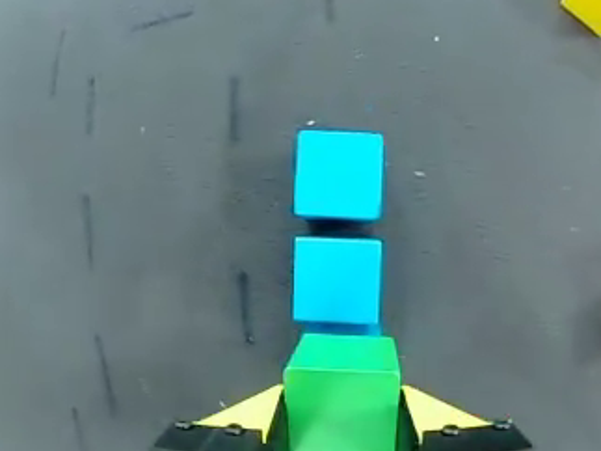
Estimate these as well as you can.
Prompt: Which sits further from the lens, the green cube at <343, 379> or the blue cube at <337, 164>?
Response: the blue cube

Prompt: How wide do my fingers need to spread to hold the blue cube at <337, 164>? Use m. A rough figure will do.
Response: 0.03 m

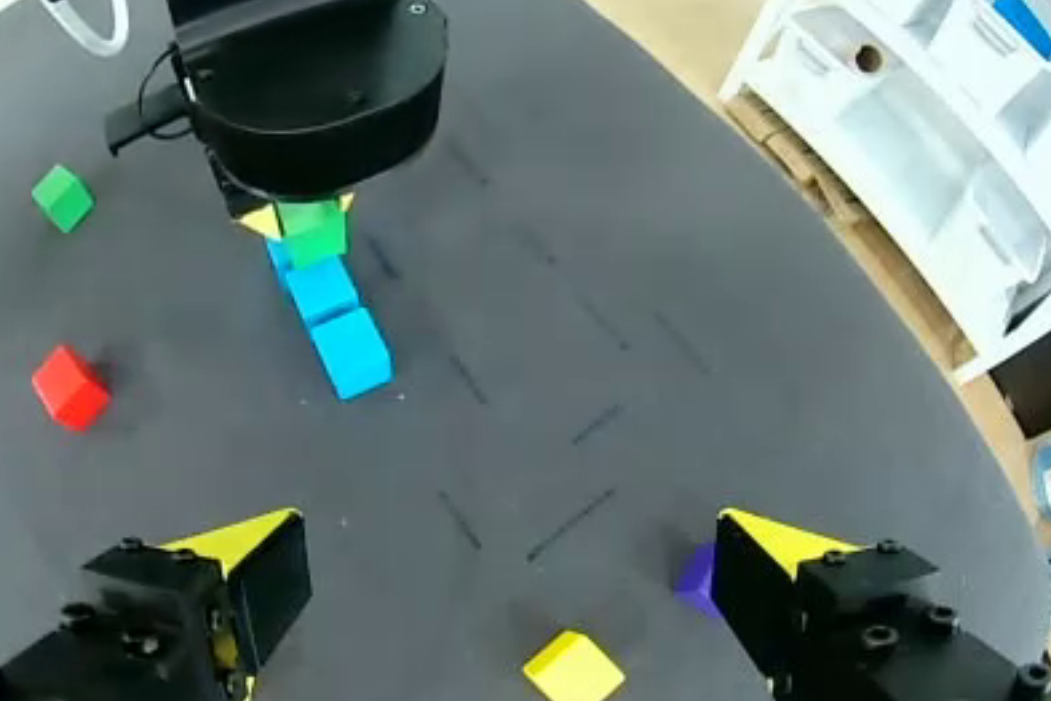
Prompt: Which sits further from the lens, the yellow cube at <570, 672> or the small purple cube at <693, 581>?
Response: the small purple cube

